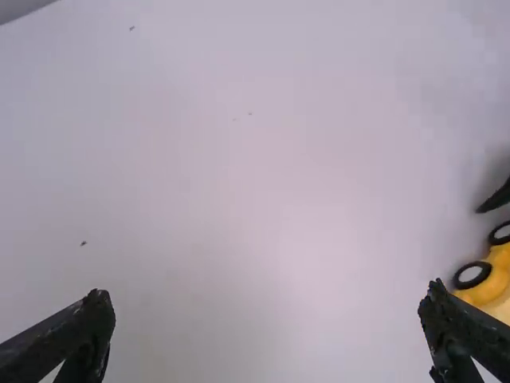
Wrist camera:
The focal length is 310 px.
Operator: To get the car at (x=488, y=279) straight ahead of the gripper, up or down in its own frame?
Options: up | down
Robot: down
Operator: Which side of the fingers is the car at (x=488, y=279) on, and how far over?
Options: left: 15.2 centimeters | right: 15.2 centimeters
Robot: right: 15.2 centimeters
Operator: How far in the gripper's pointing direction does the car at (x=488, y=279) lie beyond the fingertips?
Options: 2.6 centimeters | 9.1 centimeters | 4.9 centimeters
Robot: 9.1 centimeters
